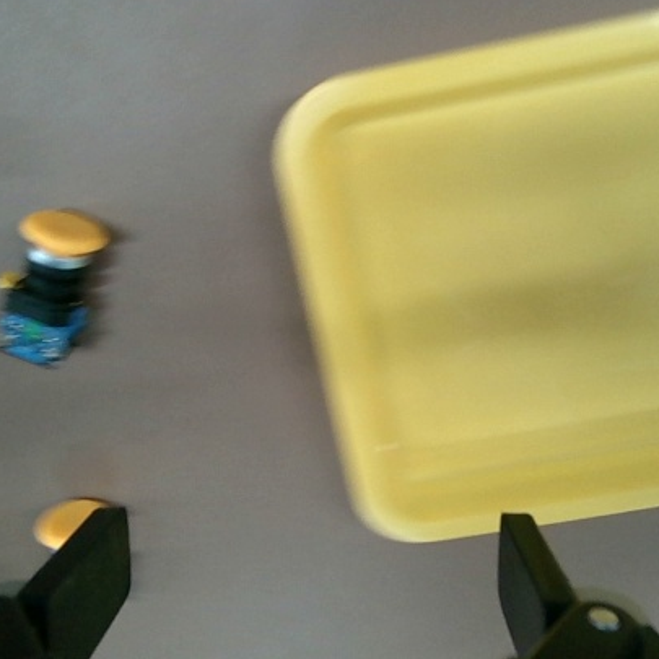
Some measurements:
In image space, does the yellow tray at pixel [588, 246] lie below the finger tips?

No.

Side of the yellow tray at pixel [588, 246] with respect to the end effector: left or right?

From what I can see, right.

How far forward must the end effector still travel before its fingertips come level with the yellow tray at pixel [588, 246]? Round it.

Approx. 19 centimetres.

